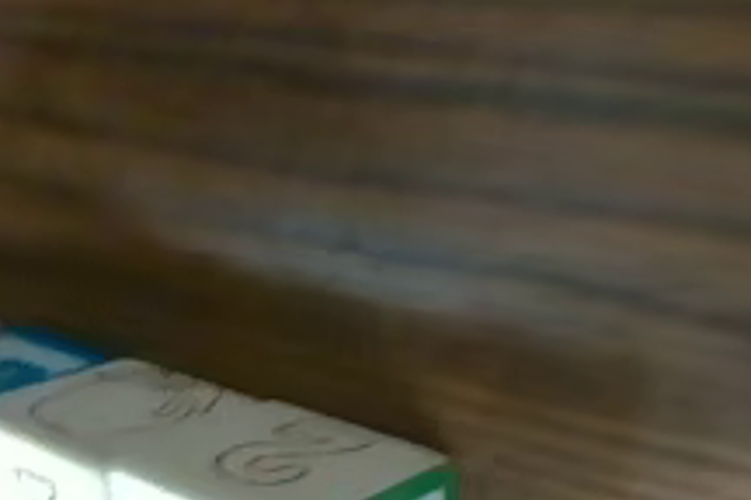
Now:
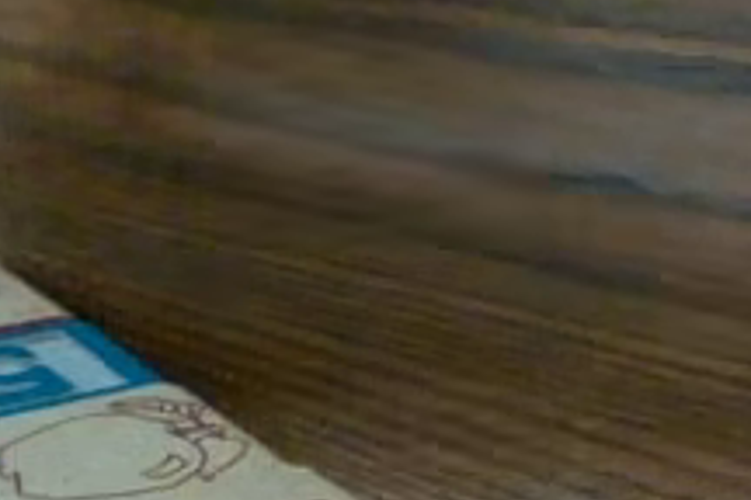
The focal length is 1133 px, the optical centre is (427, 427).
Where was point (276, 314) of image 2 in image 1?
[162, 318]
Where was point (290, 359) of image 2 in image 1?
[175, 357]
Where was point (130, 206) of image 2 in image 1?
[36, 230]
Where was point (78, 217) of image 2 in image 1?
out of view
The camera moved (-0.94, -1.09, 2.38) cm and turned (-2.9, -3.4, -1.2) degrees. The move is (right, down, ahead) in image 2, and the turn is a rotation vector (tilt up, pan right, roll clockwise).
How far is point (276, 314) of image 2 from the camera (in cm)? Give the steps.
Match in image 1: (162, 318)
Lens distortion: small
With the camera's turn undone = (162, 318) rotated by (2.9, 3.4, 1.2) degrees = (234, 257)
Disparity in y = 257 - 314 = -57 px
Pixels from centre = 257 - 427 = -170 px
Depth = (focal length * move down - pixels from centre * move ahead) / disparity = (1133 * (-1.09) - (-170) * 2.38) / (-57) = (-1234.97 - (-404.6)) / (-57) = -830.37 / (-57) = 14.6 cm
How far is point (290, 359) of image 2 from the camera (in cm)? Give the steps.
Match in image 1: (175, 357)
Lens distortion: small
With the camera's turn undone = (175, 357) rotated by (2.9, 3.4, 1.2) degrees = (246, 296)
Disparity in y = 296 - 359 = -63 px
Pixels from centre = 296 - 427 = -131 px
Depth = (focal length * move down - pixels from centre * move ahead) / disparity = (1133 * (-1.09) - (-131) * 2.38) / (-63) = (-1234.97 - (-311.78)) / (-63) = -923.19 / (-63) = 14.7 cm
